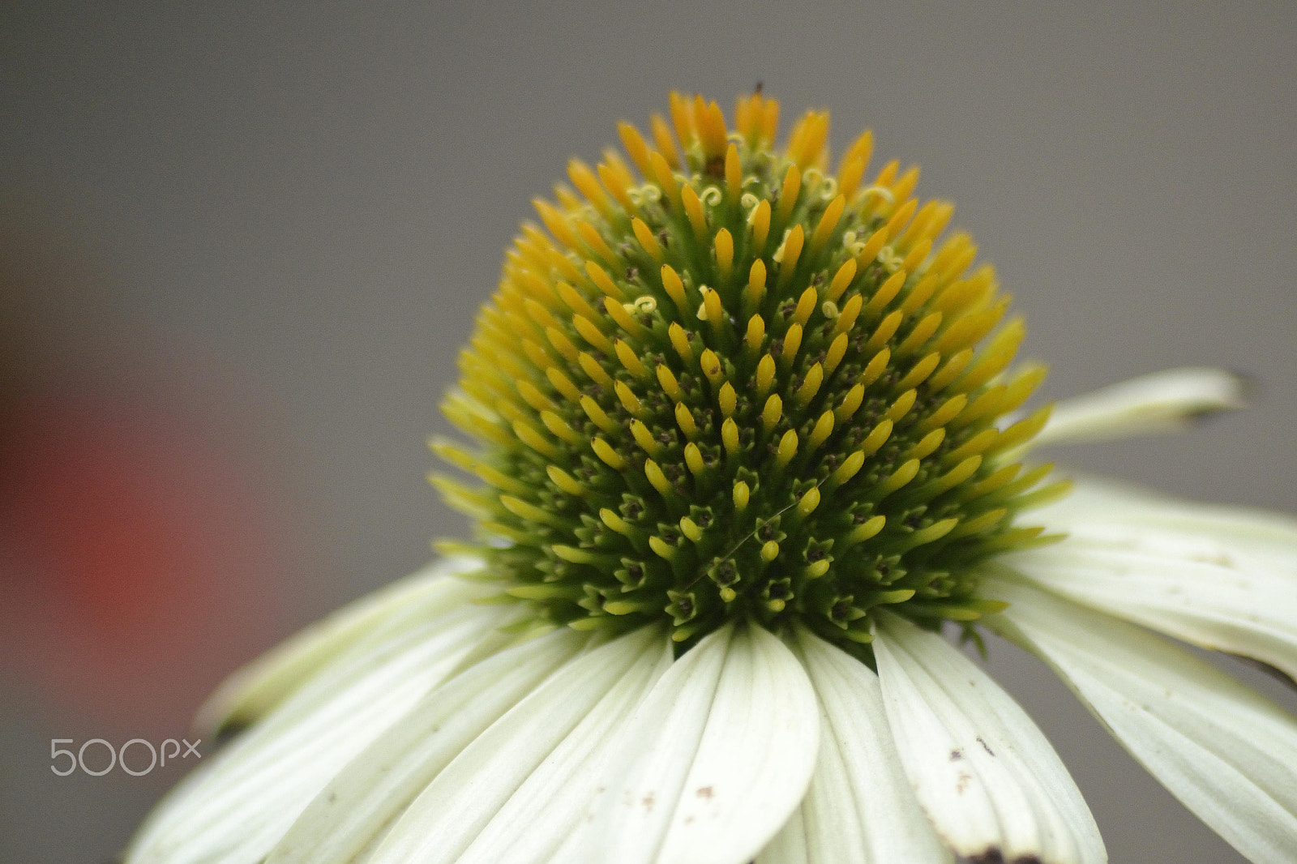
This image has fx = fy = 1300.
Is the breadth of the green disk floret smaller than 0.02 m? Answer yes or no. No.
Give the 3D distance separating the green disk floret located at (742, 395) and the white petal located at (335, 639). ~0.031 m.
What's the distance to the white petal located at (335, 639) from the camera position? ~0.079 m.
